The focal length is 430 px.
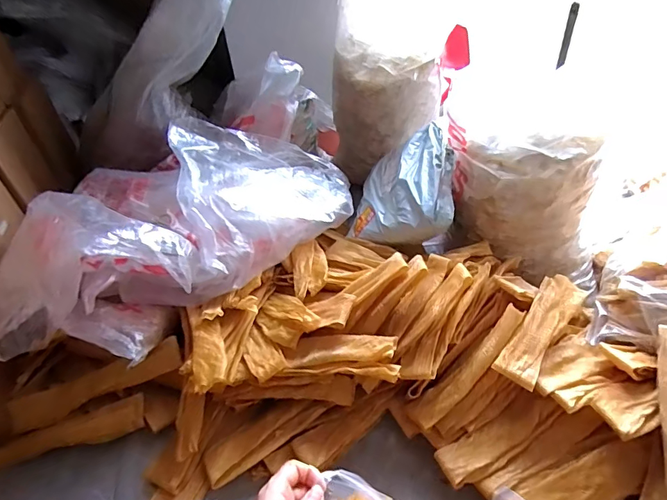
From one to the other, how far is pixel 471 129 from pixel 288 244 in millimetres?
516

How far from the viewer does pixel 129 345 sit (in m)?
0.837

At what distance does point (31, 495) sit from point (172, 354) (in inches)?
13.52

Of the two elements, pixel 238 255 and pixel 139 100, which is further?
pixel 139 100

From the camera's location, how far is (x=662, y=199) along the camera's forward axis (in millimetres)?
1215

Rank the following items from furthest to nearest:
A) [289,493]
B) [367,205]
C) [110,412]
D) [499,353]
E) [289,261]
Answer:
[367,205] > [289,261] > [110,412] > [499,353] > [289,493]

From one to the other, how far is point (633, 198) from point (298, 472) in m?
1.364

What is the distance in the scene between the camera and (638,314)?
2.743 ft

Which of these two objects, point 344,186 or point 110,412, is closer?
point 110,412

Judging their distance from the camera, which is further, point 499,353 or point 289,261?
point 289,261

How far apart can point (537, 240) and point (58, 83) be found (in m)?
1.432

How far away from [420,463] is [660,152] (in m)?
1.159

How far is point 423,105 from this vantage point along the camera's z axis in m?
1.302

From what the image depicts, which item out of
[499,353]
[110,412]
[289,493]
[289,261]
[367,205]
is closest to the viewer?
[289,493]

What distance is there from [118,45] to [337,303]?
1.095m

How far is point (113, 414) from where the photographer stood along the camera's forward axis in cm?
90.5

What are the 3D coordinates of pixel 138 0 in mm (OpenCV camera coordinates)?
(-604, -775, 1366)

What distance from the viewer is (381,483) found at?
2.739 ft

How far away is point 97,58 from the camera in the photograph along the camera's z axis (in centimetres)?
132.8

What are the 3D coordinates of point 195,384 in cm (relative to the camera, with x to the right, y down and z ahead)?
(-25.2, 24.7, 80.5)

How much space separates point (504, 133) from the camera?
38.81 inches

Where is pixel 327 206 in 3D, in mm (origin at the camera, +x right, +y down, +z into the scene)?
(-14, -111, 1100)

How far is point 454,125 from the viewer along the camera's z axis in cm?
103.5
